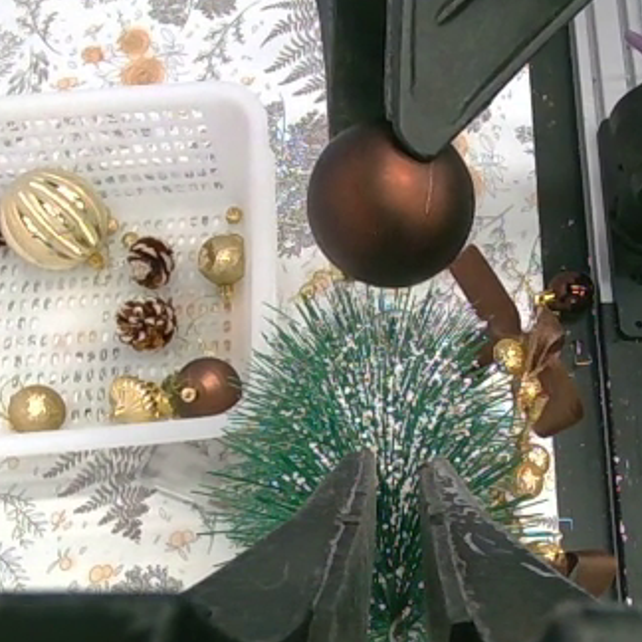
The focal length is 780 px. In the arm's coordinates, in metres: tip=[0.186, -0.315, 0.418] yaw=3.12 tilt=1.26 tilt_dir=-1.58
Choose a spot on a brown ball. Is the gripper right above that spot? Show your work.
Brown ball: pixel (391, 213)
Going straight down, the gripper lands at: (417, 631)
Error right in the picture: about -0.004 m
Error up in the picture: about 0.076 m
Picture right, in the arm's axes = (cos(yaw), sin(yaw)) = (cos(3.12), sin(3.12)) = (-1.000, 0.022)
Picture up, in the arm's axes = (-sin(yaw), cos(yaw)) = (-0.022, -1.000)
Move = error right * picture right + error up * picture up = -0.004 * (-1.000, 0.022) + 0.076 * (-0.022, -1.000) = (0.002, -0.076) m
Target = tip + move = (0.186, -0.315) + (0.002, -0.076) = (0.188, -0.391) m
Length of the move = sqrt(0.002^2 + (-0.076)^2) = 0.076 m
Lined up (within 0.02 m)? 0.076 >= 0.02, so no
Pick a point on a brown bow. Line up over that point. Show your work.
Brown bow: pixel (478, 282)
Going straight down, the gripper lands at: (417, 631)
Error right in the picture: about 0.032 m
Error up in the picture: about 0.155 m
Picture right, in the arm's axes = (cos(yaw), sin(yaw)) = (cos(3.12), sin(3.12)) = (-1.000, 0.022)
Picture up, in the arm's axes = (-sin(yaw), cos(yaw)) = (-0.022, -1.000)
Move = error right * picture right + error up * picture up = 0.032 * (-1.000, 0.022) + 0.155 * (-0.022, -1.000) = (-0.035, -0.154) m
Target = tip + move = (0.186, -0.315) + (-0.035, -0.154) = (0.151, -0.469) m
Length of the move = sqrt((-0.035)^2 + (-0.154)^2) = 0.158 m
Already lined up (within 0.02 m)? 0.158 >= 0.02, so no
